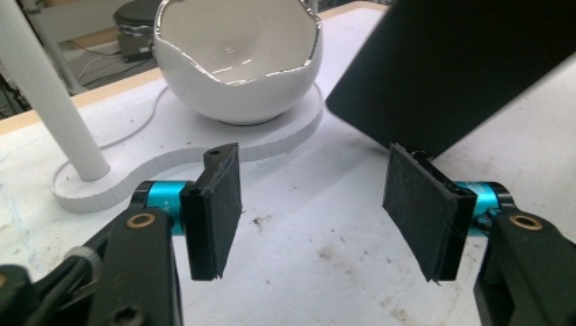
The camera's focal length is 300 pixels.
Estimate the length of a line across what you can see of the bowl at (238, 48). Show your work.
Real size ~ 12.4 cm
Edges: (158, 62), (319, 62)
Size in pixels = 319 - 158 = 161 px
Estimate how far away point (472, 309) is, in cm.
16.0
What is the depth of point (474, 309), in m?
0.160
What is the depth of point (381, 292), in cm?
16.7
